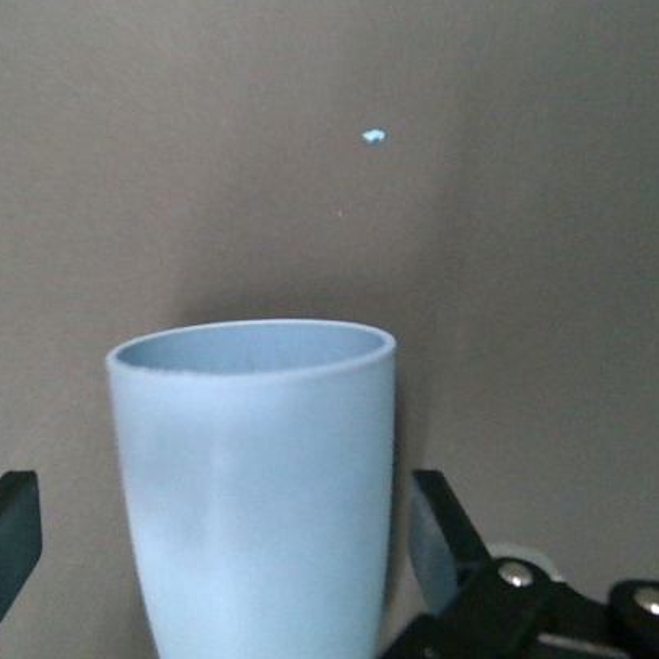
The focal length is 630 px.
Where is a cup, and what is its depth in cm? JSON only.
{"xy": [254, 423], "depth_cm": 16.0}
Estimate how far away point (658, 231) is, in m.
0.218
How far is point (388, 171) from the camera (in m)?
0.220
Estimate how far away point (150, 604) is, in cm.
18.7
